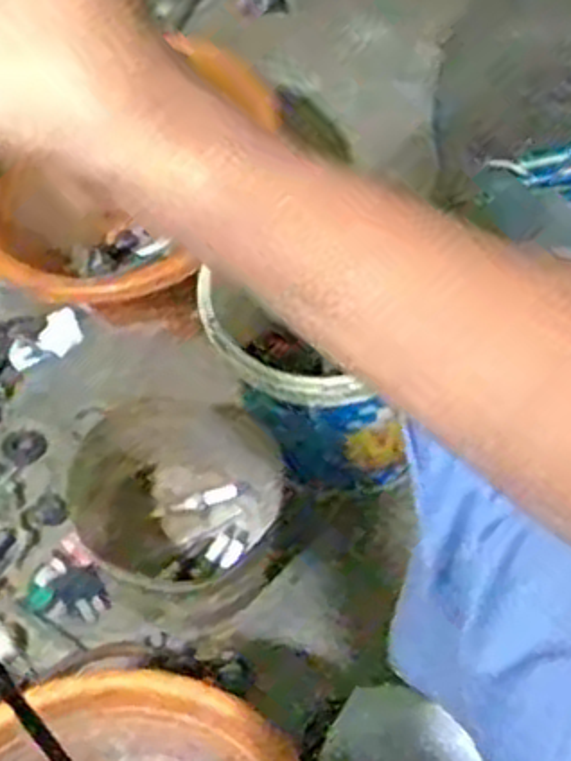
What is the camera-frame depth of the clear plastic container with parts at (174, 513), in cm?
87.7
